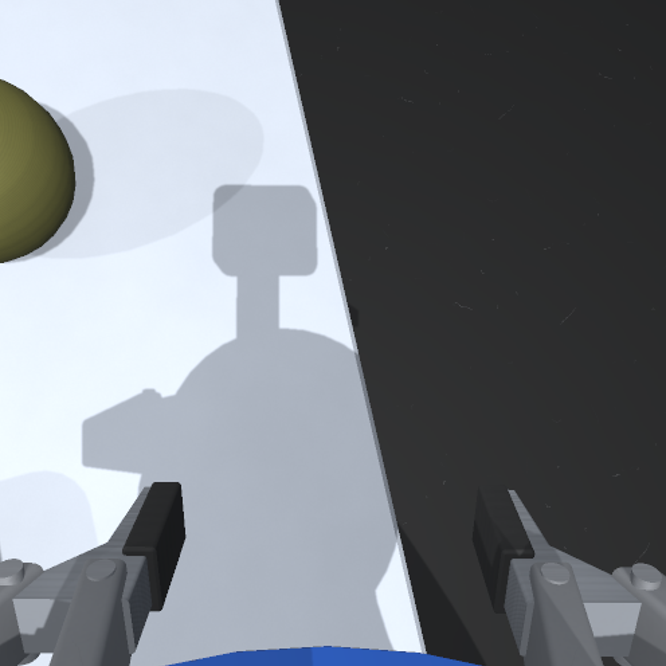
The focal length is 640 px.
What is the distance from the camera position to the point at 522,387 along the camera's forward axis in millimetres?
926

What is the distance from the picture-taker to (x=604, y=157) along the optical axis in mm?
1044

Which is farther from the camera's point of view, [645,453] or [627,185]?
[627,185]

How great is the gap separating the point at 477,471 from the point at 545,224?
0.40m

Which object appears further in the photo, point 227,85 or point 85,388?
point 227,85

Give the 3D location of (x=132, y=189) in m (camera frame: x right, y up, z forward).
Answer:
(-0.084, 0.060, 0.271)

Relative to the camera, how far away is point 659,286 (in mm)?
993

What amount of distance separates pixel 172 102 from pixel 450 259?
72.7cm

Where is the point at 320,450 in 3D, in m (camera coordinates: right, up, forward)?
(-0.005, -0.046, 0.251)

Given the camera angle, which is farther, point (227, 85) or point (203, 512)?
point (227, 85)

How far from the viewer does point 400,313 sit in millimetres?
936

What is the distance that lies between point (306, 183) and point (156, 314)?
86 mm

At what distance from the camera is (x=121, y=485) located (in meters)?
0.24

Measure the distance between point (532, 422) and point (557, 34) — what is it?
0.67 meters

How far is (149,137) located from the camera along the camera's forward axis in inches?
10.94

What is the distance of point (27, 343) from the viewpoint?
0.25m

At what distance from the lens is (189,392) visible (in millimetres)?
251

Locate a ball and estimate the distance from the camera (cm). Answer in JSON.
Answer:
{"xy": [10, 172], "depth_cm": 20.8}
